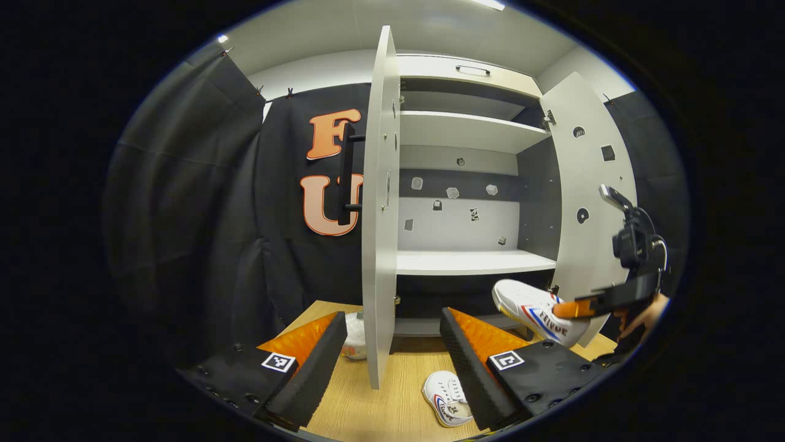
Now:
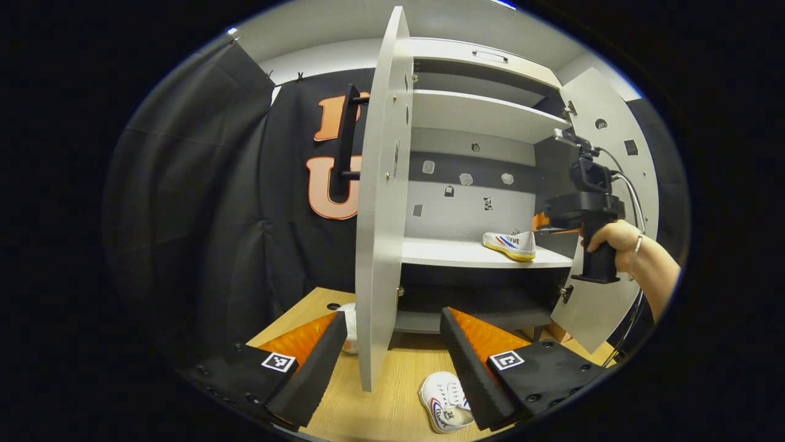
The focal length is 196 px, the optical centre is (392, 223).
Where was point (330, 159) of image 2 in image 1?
[323, 178]
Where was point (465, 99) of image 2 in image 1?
[448, 119]
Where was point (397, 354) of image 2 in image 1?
[398, 358]
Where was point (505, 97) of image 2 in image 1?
[488, 111]
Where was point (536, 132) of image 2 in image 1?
[517, 143]
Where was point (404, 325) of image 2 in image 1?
[404, 330]
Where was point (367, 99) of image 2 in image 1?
[362, 137]
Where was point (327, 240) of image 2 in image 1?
[324, 256]
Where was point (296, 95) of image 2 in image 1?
[287, 112]
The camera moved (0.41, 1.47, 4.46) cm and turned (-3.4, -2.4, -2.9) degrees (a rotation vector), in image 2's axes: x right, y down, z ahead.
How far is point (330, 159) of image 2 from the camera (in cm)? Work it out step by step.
Match in image 1: (323, 178)
Lens distortion: too large to triangulate
Depth ≈ 79.8 cm
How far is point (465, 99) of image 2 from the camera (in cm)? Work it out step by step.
Match in image 1: (448, 119)
Lens distortion: too large to triangulate
Depth ≈ 37.7 cm
